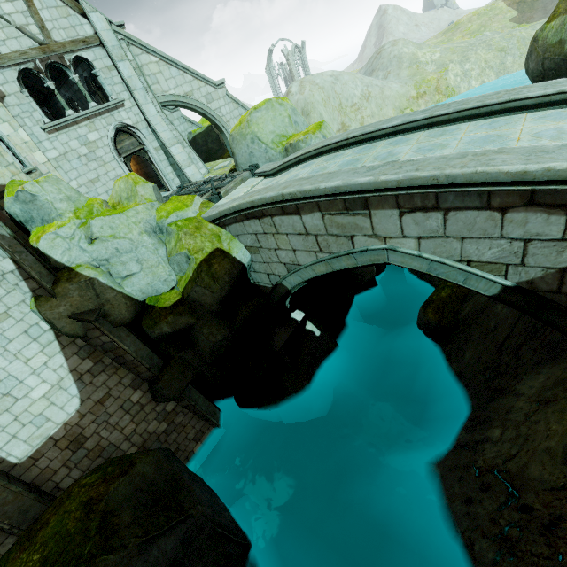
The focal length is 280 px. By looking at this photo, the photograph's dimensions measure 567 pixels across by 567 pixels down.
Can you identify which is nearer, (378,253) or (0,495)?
(378,253)

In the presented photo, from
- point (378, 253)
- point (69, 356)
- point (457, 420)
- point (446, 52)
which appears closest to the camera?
point (378, 253)

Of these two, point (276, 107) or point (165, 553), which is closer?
point (165, 553)

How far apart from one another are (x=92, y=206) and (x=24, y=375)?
4.97 metres

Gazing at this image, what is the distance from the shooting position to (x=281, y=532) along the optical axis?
10.0 m

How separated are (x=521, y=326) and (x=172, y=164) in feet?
50.3

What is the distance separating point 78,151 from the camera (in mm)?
11359

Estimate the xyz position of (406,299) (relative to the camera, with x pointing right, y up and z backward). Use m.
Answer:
(6.90, -0.87, -15.95)

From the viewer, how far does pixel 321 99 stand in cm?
3922

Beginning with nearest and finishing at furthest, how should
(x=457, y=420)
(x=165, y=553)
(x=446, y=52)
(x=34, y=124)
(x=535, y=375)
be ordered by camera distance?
(x=165, y=553) → (x=535, y=375) → (x=457, y=420) → (x=34, y=124) → (x=446, y=52)

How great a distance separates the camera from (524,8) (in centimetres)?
4256

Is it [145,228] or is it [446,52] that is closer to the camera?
[145,228]

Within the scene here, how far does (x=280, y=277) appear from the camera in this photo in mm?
8508

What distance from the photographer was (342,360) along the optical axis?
12.9m

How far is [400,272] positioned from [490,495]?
43.0 feet

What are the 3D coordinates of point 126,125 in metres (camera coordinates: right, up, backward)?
(-6.93, 6.97, -12.49)

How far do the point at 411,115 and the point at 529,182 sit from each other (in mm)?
4183

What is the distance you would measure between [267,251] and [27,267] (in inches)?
243

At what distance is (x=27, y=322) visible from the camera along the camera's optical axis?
7.63 m

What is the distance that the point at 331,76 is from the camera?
39719mm

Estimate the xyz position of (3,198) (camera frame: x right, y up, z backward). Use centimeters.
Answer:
(-915, 276, -925)

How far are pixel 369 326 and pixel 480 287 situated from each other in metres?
9.91

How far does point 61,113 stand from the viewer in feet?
58.8
